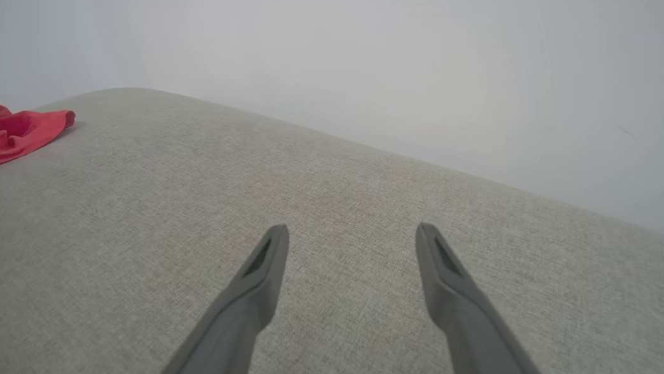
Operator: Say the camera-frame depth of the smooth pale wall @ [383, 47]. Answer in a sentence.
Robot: The range from the camera to the smooth pale wall @ [383, 47] is 39.8 cm.
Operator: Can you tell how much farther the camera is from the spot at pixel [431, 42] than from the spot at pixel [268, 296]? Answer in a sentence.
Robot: Seen from the camera, the spot at pixel [431, 42] lies further off than the spot at pixel [268, 296] by about 27.6 cm.
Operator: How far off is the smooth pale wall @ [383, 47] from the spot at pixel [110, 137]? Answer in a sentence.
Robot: A straight line from the spot at pixel [110, 137] to the smooth pale wall @ [383, 47] would be 33.2 cm long.
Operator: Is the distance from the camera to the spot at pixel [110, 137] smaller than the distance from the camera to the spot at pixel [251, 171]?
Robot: Nope.
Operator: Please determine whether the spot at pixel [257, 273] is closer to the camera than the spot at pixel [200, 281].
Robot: Yep.
